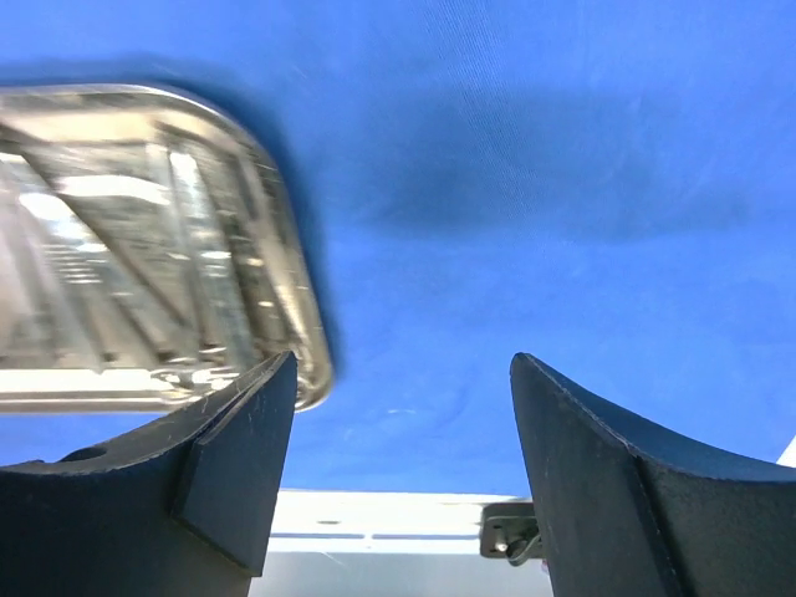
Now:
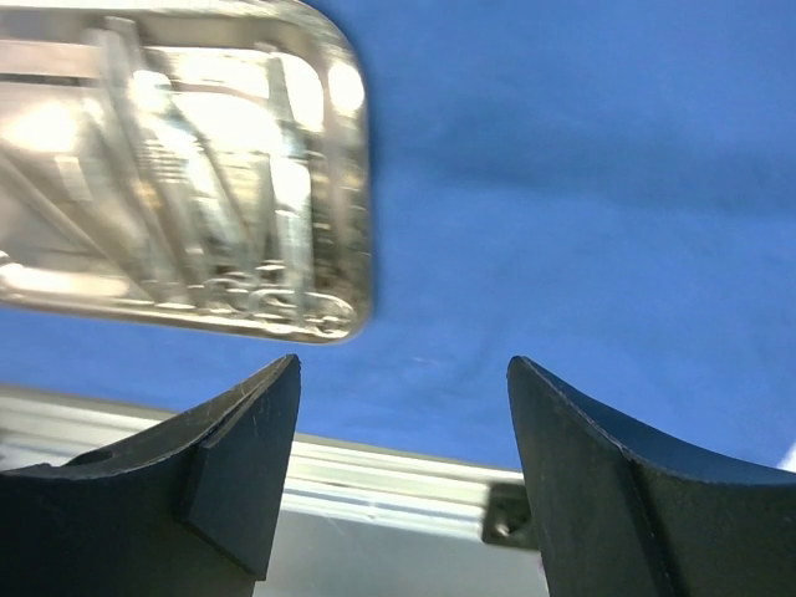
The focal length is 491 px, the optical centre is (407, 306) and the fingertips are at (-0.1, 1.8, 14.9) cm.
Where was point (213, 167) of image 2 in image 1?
[126, 263]
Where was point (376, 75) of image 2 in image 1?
[296, 156]
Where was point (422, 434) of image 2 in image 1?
[408, 474]
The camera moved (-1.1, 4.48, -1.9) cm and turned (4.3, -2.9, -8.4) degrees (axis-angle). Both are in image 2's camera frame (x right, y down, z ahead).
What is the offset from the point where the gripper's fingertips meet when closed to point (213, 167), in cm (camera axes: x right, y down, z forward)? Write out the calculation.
Match in image 1: (126, 263)
Lens distortion: small
Without the rotation = (126, 263) rotated by (-4.3, 2.9, 8.4) degrees = (166, 263)
Parallax in y = 263 − 167 = 96 px
Pixels from centre = 263 − 306 = -43 px
Depth = (focal length × move down − pixels from centre × move ahead) / parallax = (491 × 4.48 − (-43) × (-1.9)) / 96 = (2199.68 − 81.7) / 96 = 2117.98 / 96 = 22.1 cm
Right of the camera = (x − centre x) × depth / focal length = (213 − 407) × 22.1 / 491 = -8.7 cm
Down from the camera = (y − centre y) × depth / focal length = (167 − 306) × 22.1 / 491 = -6.3 cm
Offset = (right, down, depth) − fingertips = (-8.7, -6.3, 22.1) − (-0.1, 1.8, 14.9) = (-8.6, -8.1, 7.2) cm
Would the fingertips close on that exact spot? no
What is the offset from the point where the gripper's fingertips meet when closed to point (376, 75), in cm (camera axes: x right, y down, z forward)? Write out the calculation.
Match in image 1: (296, 156)
Lens distortion: small
Without the rotation = (296, 156) rotated by (-4.3, 2.9, 8.4) degrees = (343, 184)
Parallax in y = 184 − 75 = 109 px
Pixels from centre = 184 − 306 = -122 px
Depth = (focal length × move down − pixels from centre × move ahead) / parallax = (491 × 4.48 − (-122) × (-1.9)) / 109 = (2199.68 − 231.8) / 109 = 1967.88 / 109 = 18.1 cm
Right of the camera = (x − centre x) × depth / focal length = (376 − 407) × 18.1 / 491 = -1.1 cm
Down from the camera = (y − centre y) × depth / focal length = (75 − 306) × 18.1 / 491 = -8.5 cm
Offset = (right, down, depth) − fingertips = (-1.1, -8.5, 18.1) − (-0.1, 1.8, 14.9) = (-1.0, -10.3, 3.2) cm
Would the fingertips close on that exact spot? no
